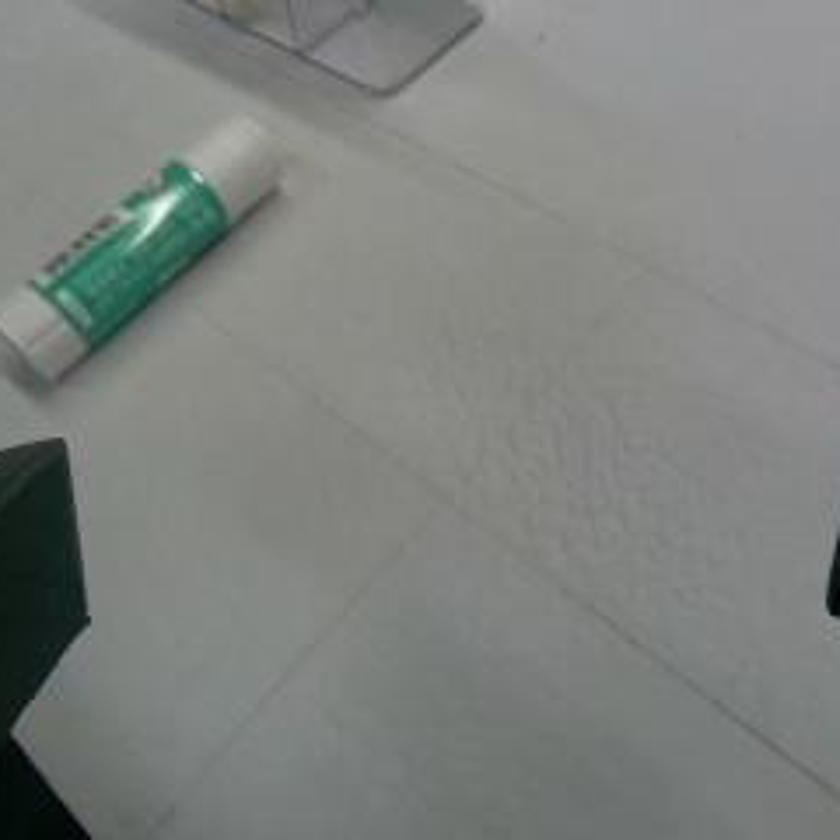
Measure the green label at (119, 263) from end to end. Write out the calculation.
Actual size ≈ 5.5 cm
Opposite edges: (61, 313), (208, 187)
Size in the image = sqrt((208 - 61)^2 + (313 - 187)^2) = 194 px
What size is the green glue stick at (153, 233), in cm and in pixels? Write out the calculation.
Actual size ≈ 9.5 cm
Opposite edges: (18, 350), (265, 138)
Size in the image = sqrt((265 - 18)^2 + (350 - 138)^2) = 326 px
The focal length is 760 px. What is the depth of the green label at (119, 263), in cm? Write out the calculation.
Depth = focal length * actual size / size in the image = 760 * 5.5 / 194 = 21.5 cm
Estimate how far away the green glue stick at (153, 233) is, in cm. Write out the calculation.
Depth = focal length * actual size / size in the image = 760 * 9.5 / 326 = 22.1 cm
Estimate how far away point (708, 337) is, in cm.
20.6
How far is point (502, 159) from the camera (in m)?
0.24
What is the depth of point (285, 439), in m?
0.20
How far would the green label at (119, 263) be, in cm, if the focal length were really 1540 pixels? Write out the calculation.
Depth = focal length * actual size / size in the image = 1540 * 5.5 / 194 = 43.7 cm
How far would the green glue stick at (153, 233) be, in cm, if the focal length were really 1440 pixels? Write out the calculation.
Depth = focal length * actual size / size in the image = 1440 * 9.5 / 326 = 42.0 cm
